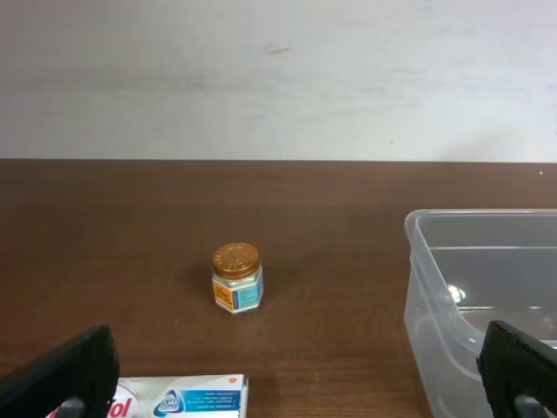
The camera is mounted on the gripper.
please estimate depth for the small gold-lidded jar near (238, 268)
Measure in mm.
319

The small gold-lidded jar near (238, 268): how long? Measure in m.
0.061

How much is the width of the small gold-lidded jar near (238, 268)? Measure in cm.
4.3

